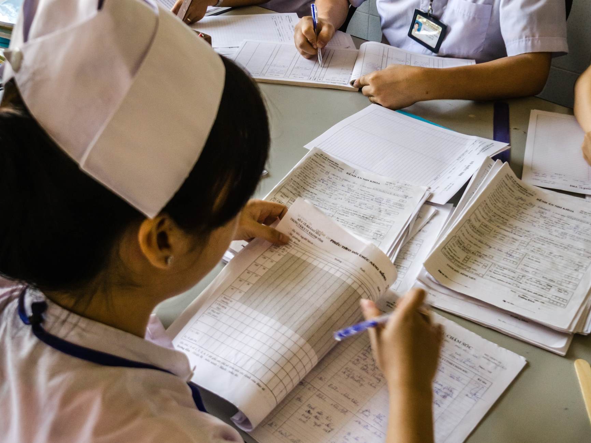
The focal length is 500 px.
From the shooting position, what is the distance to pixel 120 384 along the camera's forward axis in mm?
499

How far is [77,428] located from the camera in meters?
0.47

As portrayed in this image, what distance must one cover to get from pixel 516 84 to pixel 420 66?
0.24 meters

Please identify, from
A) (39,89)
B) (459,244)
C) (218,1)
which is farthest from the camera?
(218,1)

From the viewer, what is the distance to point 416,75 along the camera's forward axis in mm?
1215

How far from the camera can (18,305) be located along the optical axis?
0.57 meters

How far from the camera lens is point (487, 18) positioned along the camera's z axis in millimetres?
1397

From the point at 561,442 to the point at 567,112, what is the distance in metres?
0.89

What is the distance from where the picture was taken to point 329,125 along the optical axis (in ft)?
3.88

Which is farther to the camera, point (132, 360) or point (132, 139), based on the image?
point (132, 360)

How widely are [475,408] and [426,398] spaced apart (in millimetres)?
91

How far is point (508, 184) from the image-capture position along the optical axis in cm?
96

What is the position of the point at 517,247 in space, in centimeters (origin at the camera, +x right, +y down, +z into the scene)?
(38, 4, 84)

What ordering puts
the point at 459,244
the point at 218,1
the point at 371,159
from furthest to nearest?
the point at 218,1, the point at 371,159, the point at 459,244

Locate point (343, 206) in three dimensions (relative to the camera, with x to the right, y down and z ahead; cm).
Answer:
(9, -3, 94)

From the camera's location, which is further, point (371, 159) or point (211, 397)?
point (371, 159)

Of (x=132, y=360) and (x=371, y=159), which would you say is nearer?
(x=132, y=360)

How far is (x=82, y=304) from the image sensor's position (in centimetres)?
56

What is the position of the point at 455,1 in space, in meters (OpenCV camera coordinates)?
(0.46, -0.64, 1.43)

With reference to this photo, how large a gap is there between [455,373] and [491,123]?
2.38ft

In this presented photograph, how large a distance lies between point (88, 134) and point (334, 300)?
1.39 feet

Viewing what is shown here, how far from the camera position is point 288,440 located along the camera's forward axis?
1.99 ft

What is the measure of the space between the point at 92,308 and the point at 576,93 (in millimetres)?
1186
